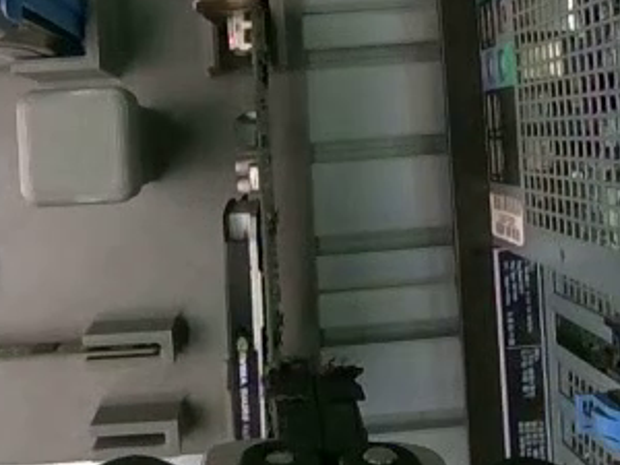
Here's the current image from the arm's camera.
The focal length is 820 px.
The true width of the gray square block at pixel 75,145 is 3.0 centimetres.
